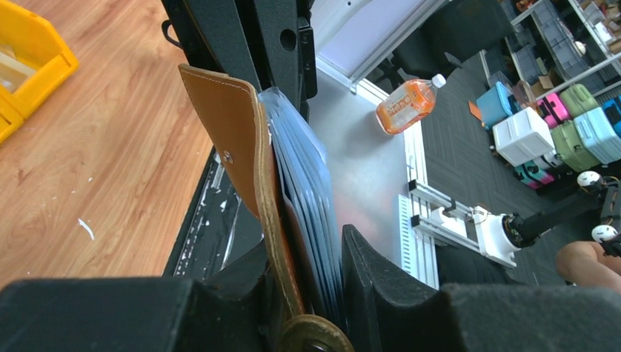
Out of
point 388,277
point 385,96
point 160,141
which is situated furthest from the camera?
point 385,96

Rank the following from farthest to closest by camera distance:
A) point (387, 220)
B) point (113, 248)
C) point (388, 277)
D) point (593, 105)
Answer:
1. point (593, 105)
2. point (387, 220)
3. point (113, 248)
4. point (388, 277)

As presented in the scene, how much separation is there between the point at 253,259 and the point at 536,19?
17.891ft

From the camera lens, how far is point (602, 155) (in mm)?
3127

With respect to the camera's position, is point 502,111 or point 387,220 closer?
point 387,220

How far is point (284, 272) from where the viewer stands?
91 mm

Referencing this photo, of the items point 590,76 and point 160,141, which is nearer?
point 160,141

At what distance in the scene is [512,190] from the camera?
341.9 cm

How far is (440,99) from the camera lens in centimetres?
334.4

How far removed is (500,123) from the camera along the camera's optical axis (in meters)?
3.571

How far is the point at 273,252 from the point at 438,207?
890mm

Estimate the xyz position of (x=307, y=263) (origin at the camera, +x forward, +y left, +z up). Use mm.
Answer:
(96, 1, -26)

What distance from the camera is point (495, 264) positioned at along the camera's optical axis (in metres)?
0.890

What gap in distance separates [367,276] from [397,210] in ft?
2.472

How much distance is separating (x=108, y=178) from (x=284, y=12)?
43.1 centimetres

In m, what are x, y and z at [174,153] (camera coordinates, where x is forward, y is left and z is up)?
(0.536, 0.226, 0.037)

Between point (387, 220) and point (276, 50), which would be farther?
point (387, 220)

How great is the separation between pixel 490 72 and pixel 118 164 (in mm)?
4998

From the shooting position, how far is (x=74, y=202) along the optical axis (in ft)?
1.402

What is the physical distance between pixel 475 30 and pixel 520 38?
9.969 feet

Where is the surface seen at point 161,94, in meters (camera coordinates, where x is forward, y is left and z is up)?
(0.570, 0.264, 0.144)

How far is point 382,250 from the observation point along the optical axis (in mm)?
708

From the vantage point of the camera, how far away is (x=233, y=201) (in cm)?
55.9
